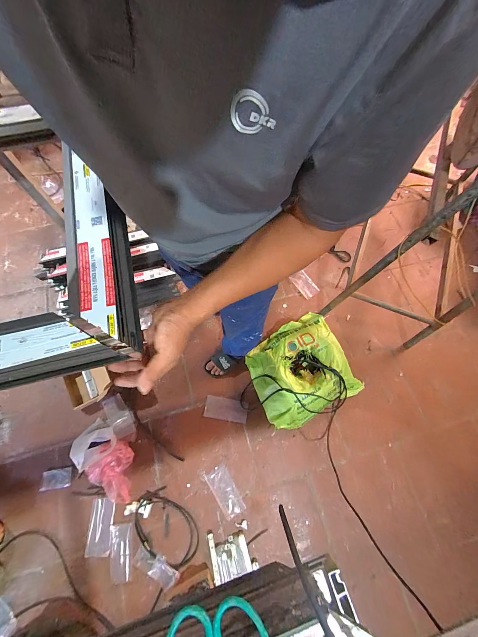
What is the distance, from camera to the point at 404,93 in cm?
15.5

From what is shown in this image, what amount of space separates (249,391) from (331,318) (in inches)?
22.30

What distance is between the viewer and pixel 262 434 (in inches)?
43.81

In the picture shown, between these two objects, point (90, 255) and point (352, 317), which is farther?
point (352, 317)

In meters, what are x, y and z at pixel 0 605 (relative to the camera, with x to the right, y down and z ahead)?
(-0.851, 1.023, 0.911)

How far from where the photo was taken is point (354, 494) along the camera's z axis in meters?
1.06

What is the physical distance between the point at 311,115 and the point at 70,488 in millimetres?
1434

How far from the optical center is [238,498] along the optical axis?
104.8 cm

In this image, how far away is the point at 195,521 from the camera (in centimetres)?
102.3

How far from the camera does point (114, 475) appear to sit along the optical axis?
0.99 m

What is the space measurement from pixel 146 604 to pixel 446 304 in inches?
61.61

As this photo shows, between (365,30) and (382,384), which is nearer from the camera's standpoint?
(365,30)

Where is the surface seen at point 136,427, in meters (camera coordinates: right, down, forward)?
(-0.448, 0.474, 1.113)

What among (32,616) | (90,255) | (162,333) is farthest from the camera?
(32,616)

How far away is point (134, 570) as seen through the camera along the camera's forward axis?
0.95 m

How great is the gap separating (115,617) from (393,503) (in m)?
1.13

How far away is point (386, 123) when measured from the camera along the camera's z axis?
175 millimetres

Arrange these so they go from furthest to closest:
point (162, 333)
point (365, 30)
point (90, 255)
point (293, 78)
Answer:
point (90, 255)
point (162, 333)
point (293, 78)
point (365, 30)

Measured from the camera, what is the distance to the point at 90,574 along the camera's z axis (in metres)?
0.96

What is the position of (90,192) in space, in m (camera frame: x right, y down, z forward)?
(-0.258, -0.219, 0.443)

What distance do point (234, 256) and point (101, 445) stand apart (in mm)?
1032

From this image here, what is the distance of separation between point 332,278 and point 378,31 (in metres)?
1.32

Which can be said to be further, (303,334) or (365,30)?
(303,334)
